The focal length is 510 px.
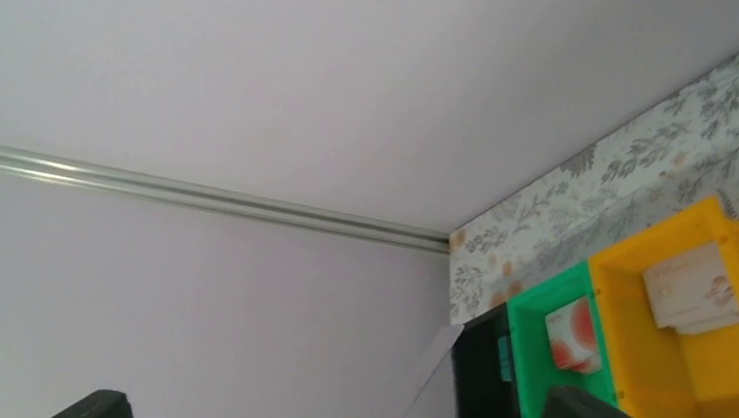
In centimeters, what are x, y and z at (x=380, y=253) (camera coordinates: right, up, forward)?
(1.7, -7.6, 86.8)

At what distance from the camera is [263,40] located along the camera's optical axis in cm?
48.2

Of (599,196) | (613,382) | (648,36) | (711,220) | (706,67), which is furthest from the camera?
(599,196)

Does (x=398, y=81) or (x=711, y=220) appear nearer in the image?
(x=711, y=220)

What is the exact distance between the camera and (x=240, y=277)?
0.758 m

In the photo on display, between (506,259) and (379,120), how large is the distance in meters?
0.279

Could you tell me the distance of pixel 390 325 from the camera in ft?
2.707

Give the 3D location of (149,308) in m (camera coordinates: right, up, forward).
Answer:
(-0.312, -0.140, 0.691)

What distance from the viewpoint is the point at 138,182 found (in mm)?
740

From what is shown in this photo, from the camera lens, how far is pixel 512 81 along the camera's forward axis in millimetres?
526

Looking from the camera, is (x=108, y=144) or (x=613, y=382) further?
(x=108, y=144)

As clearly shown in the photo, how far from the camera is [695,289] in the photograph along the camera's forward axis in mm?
429

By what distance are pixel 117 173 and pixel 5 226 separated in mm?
163

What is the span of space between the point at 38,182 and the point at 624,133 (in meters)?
0.765

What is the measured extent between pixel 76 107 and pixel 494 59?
0.479 metres

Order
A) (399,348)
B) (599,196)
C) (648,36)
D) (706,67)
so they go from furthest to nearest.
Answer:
(399,348)
(599,196)
(706,67)
(648,36)

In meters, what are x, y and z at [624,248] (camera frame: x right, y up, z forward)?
(0.215, -0.034, 0.447)

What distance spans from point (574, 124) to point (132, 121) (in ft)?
1.706

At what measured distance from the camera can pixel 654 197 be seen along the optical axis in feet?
1.724

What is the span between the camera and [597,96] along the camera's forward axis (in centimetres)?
54.5

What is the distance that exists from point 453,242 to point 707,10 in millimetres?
499

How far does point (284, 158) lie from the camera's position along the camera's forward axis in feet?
2.242
